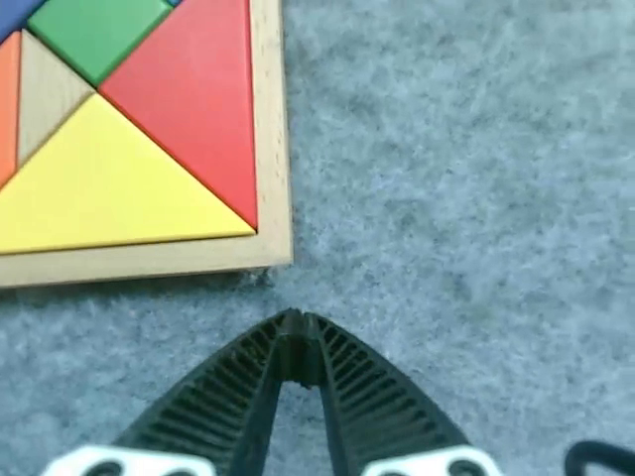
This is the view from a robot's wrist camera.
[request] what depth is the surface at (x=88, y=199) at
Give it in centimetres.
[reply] 13.4
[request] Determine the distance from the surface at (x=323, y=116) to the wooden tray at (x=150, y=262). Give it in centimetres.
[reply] 7.0
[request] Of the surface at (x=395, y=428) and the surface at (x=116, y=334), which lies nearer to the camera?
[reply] surface at (x=395, y=428)
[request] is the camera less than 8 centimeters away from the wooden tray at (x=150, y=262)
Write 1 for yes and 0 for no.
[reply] 0
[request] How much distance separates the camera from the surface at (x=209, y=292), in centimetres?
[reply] 13.7
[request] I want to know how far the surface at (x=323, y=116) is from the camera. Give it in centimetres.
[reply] 14.4
